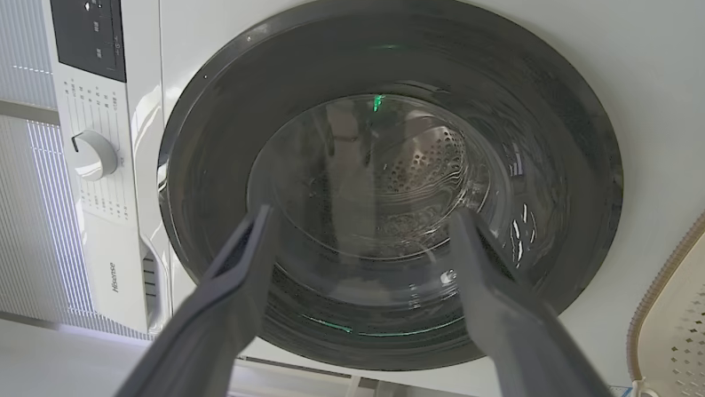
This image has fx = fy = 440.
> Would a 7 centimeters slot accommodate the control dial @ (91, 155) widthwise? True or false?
true
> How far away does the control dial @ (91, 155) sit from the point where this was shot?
17.3 inches
